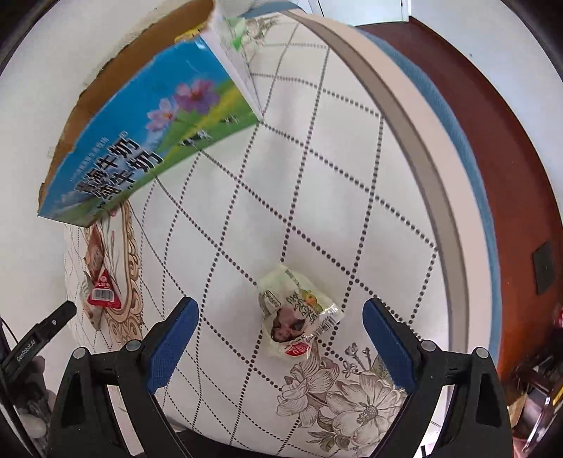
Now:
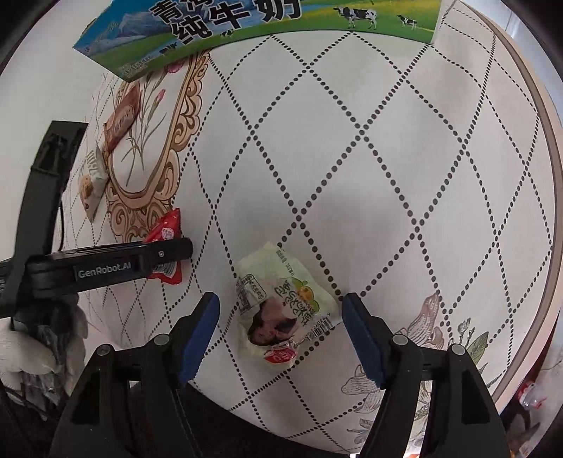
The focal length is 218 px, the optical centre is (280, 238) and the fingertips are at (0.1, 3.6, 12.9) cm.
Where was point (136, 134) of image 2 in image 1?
[108, 267]
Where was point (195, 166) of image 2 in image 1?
[146, 290]
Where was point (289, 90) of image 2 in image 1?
[175, 221]
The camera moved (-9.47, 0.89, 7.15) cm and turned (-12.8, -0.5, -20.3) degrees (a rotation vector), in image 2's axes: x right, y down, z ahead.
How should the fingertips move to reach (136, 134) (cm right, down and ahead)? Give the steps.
Match in image 1: (108, 267)
Lens distortion: too large to triangulate
Depth by eye ≈ 18.1 cm
Right of the camera ≈ -15.8 cm
Down from the camera ≈ -11.4 cm
From the fingertips = (right, down, depth) - fingertips = (-15.8, -11.4, 18.1) - (0.1, 3.6, 12.9) = (-15.9, -15.0, 5.2) cm
Between the fingers? no
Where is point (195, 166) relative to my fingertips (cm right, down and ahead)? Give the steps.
Match in image 1: (146, 290)
Lens distortion: too large to triangulate
Depth by eye ≈ 14.8 cm
Right of the camera ≈ -6.4 cm
Down from the camera ≈ -5.4 cm
From the fingertips = (right, down, depth) - fingertips = (-6.4, -5.4, 14.8) - (0.1, 3.6, 12.9) = (-6.5, -9.0, 1.9) cm
Between the fingers? no
